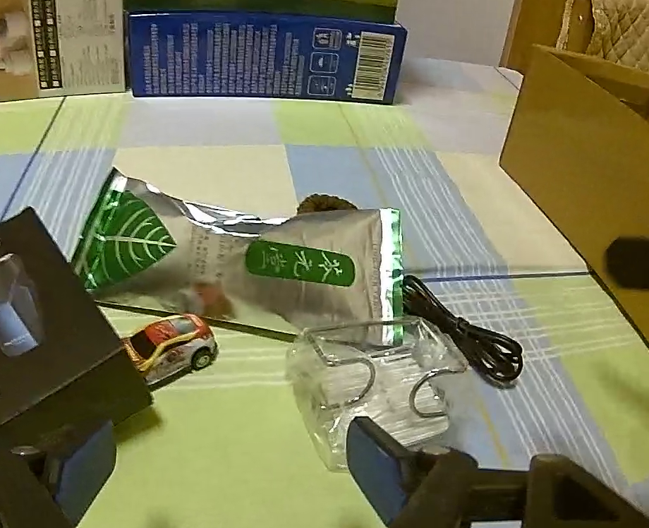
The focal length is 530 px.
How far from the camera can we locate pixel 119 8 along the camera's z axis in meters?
0.43

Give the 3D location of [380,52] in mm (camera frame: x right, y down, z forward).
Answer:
(64, -218, 516)

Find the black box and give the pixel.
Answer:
[29,323]

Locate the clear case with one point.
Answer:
(372, 384)

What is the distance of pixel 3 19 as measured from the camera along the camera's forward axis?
400mm

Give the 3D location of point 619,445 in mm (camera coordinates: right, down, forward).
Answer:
(180, 101, 265)

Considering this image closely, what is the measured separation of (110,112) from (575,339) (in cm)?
44.1

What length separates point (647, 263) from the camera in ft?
0.53

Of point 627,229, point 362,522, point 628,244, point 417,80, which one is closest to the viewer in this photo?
point 628,244

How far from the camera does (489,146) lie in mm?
525

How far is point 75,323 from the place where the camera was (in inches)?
7.90

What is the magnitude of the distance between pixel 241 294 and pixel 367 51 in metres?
0.34

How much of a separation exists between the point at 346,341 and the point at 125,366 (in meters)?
0.11

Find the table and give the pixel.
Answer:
(248, 507)

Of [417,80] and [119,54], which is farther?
[417,80]

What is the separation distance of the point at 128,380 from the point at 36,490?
0.14 metres

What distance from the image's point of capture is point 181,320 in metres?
0.26

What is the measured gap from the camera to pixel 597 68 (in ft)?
1.45

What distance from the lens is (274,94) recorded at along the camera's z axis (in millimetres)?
524

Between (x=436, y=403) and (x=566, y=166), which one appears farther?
(x=566, y=166)
